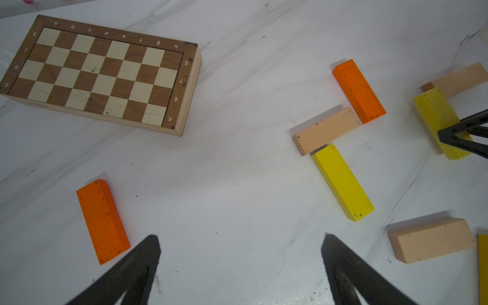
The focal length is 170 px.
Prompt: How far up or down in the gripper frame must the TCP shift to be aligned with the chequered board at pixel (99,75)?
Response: Go 6.6 centimeters up.

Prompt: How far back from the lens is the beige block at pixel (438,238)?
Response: The camera is 20.1 centimeters from the beige block at pixel (438,238).

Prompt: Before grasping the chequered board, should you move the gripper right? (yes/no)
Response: no

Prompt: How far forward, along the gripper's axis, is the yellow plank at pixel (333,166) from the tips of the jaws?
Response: 12.2 centimeters forward.

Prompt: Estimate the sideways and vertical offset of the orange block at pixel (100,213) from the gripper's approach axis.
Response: To line the gripper up with the orange block at pixel (100,213) in its own frame, it should move 16.8 centimeters to the left and 6.8 centimeters down.

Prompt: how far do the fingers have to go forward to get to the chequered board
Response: The chequered board: 18.0 centimeters.

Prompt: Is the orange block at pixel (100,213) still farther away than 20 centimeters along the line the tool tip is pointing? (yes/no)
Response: no

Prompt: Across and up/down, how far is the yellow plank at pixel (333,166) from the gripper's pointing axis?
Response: To line the gripper up with the yellow plank at pixel (333,166) in its own frame, it should move 11.6 centimeters to the right and 3.0 centimeters down.

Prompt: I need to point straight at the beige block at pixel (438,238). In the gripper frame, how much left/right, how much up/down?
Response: To line the gripper up with the beige block at pixel (438,238) in its own frame, it should move 23.0 centimeters to the right and 9.1 centimeters down.

